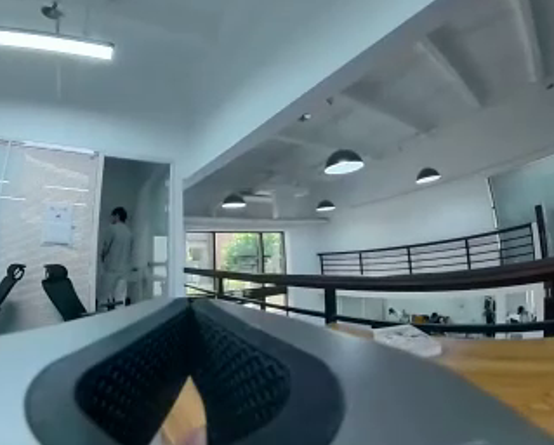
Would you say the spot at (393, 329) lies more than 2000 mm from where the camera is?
no
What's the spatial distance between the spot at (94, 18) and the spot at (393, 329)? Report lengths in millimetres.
3505
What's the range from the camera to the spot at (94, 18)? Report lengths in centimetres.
174.9
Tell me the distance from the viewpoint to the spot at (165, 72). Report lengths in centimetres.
288.9
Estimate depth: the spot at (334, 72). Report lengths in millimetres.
1444
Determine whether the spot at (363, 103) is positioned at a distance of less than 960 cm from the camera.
yes
